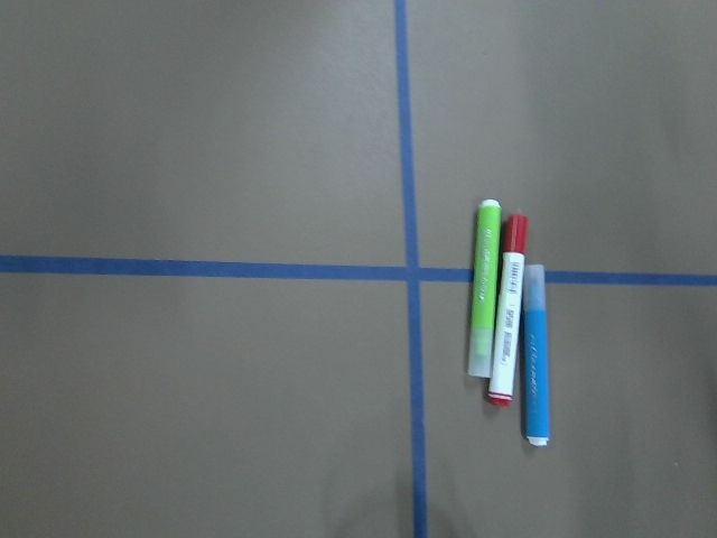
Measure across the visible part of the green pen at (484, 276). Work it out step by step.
Real span ≈ 13.0 cm
Edge pixels: (479, 375), (489, 200)
Span in pixels = sqrt((489 - 479)^2 + (375 - 200)^2) = 175 px
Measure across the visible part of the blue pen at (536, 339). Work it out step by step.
Real span ≈ 13.2 cm
Edge pixels: (535, 264), (538, 445)
Span in pixels = sqrt((538 - 535)^2 + (445 - 264)^2) = 181 px
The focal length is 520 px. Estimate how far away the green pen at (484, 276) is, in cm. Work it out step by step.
Depth = focal length * real span / span in pixels = 520 * 13.0 / 175 = 38.6 cm
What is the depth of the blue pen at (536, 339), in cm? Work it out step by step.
Depth = focal length * real span / span in pixels = 520 * 13.2 / 181 = 37.9 cm
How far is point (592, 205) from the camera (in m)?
0.437
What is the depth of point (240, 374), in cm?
32.7
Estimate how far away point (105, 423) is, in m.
0.299
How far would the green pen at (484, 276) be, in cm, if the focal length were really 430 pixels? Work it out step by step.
Depth = focal length * real span / span in pixels = 430 * 13.0 / 175 = 31.9 cm
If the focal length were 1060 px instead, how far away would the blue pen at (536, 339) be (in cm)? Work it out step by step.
Depth = focal length * real span / span in pixels = 1060 * 13.2 / 181 = 77.3 cm
